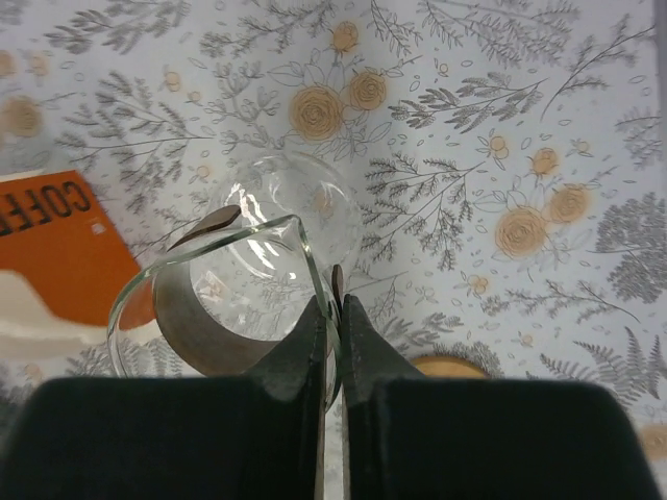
Say whether the surface at (466, 329) is located less than 200 mm from the camera that shot this. Write 1 for yes and 0 for no.
0

If I'm looking through this camera, how far away is the surface at (587, 209)?
315 mm

What is the distance between the camera and the surface at (244, 183)?
314 mm

How much extra depth does the surface at (366, 234) have over the surface at (315, 351)?
227 mm

If I'm looking through this camera, how far away is the surface at (196, 49)?
292 mm

What's the distance to the surface at (215, 36) from the camera position?
290 mm

Any idea how far the surface at (366, 234) is from the surface at (244, 183)?
102 mm

